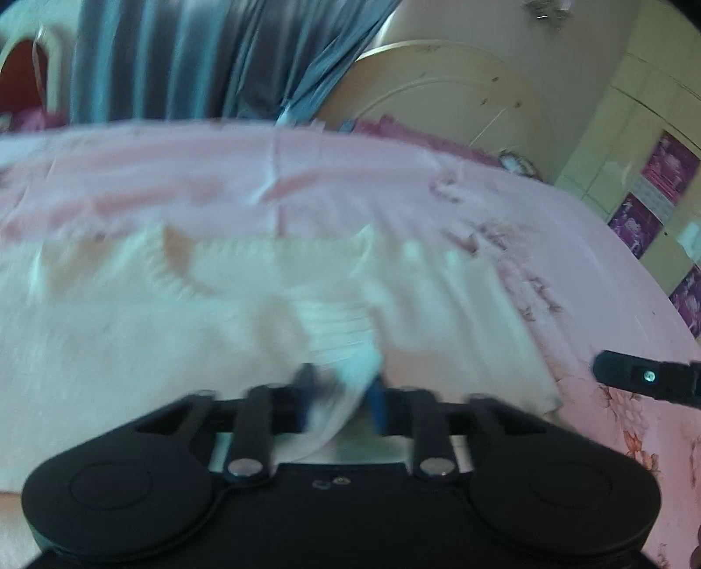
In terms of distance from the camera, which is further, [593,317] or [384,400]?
[593,317]

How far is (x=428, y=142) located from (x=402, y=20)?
65.4cm

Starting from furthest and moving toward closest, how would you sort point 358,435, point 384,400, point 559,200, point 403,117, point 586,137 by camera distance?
1. point 586,137
2. point 403,117
3. point 559,200
4. point 358,435
5. point 384,400

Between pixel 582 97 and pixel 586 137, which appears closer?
pixel 582 97

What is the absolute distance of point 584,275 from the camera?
0.290 meters

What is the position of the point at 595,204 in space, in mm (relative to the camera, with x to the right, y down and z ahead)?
(1960, -718, 1874)

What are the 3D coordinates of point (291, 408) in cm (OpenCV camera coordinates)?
(-1.6, 3.5, 9.7)

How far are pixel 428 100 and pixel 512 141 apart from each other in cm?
71.8

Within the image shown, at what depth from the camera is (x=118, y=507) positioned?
0.136 feet

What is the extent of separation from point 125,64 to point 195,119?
0.426 metres

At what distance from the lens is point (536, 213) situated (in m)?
0.370

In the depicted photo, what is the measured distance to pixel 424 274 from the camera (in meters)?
0.199

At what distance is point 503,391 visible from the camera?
15.3 centimetres

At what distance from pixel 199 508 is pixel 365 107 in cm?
162.5

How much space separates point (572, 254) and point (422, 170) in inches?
8.24

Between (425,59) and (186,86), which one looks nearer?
(186,86)

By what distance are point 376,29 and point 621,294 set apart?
136.9cm

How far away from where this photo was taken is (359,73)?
4.000 ft

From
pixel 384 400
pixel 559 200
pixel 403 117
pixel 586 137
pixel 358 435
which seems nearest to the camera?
pixel 384 400

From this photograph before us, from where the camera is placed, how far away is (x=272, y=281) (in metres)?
0.167

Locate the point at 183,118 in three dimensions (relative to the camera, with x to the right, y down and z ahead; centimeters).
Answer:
(-67.3, -76.0, 111.3)

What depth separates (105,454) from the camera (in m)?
0.052

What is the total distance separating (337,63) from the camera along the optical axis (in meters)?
1.121
